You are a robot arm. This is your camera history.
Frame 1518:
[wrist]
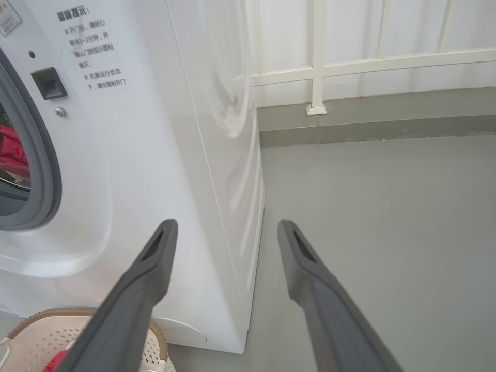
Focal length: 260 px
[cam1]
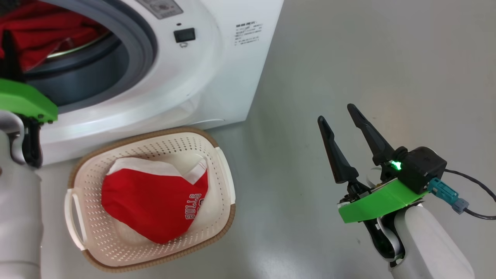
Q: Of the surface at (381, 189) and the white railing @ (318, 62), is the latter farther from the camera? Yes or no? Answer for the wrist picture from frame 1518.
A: yes
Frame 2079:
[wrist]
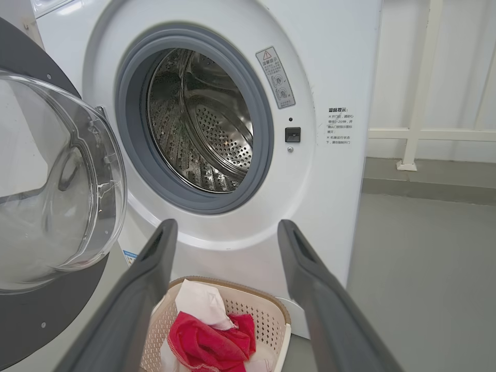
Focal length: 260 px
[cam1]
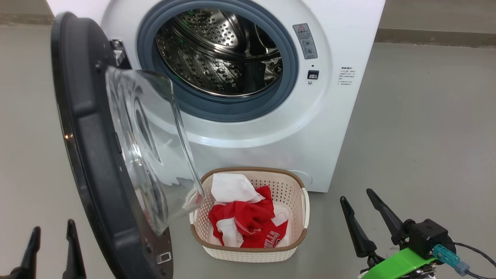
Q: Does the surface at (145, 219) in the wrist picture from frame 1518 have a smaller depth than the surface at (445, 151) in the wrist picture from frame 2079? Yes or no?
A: yes
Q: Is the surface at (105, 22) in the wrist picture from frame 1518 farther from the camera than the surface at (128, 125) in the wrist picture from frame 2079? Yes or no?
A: no
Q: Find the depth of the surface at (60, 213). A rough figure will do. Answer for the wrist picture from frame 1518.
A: 29 cm
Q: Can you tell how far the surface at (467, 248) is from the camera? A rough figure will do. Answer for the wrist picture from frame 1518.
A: 61 cm
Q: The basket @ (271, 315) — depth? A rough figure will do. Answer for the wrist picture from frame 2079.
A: 54 cm
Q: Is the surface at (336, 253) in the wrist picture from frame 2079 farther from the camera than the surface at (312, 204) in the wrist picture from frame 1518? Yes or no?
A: no
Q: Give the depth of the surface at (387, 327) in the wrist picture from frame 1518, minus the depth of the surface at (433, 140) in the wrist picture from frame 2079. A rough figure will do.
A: -83 cm
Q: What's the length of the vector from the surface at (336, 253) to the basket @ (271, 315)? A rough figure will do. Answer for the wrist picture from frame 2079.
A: 22 cm
